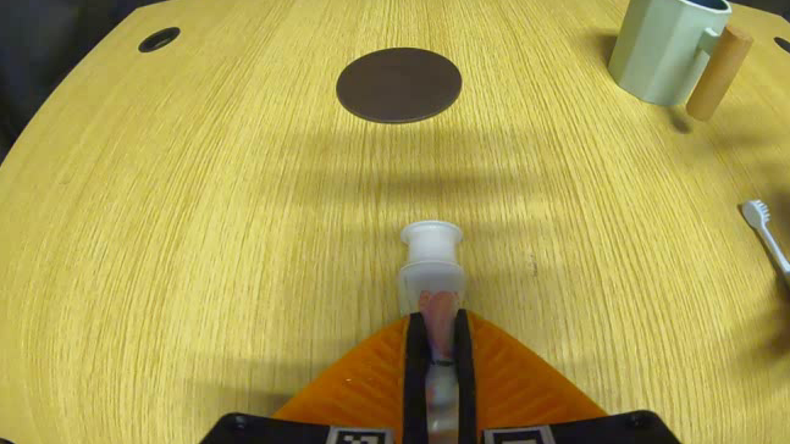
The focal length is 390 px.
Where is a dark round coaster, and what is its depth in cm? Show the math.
Location: (398, 84)
Endpoints: (336, 85), (460, 85)
Size in pixels = 460 - 336 = 124 px
Physical size ≈ 10.1 cm
Depth = focal length · physical size / size in pixels = 390 · 10.1 / 124 = 31.8 cm
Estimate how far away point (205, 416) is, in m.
0.14
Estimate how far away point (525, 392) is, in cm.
9.1
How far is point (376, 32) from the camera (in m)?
0.35
